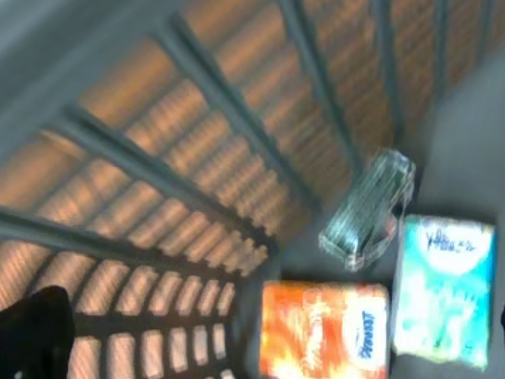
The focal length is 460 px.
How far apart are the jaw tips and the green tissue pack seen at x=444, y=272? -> about 7 inches
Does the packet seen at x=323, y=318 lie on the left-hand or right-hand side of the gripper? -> right
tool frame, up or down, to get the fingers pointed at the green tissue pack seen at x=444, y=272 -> down
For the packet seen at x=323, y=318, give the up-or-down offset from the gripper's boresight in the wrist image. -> down: 5 inches
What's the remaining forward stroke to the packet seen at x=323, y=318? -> about 5 inches
